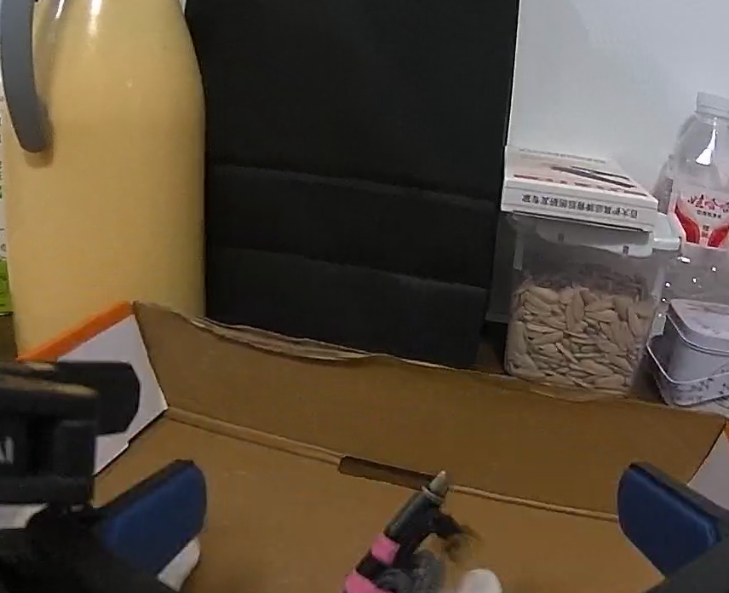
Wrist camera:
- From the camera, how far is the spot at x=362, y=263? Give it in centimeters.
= 46
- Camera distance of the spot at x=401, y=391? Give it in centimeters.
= 31
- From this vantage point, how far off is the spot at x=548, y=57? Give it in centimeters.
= 49
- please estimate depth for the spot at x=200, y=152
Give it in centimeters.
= 40
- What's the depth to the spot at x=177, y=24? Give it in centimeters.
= 36
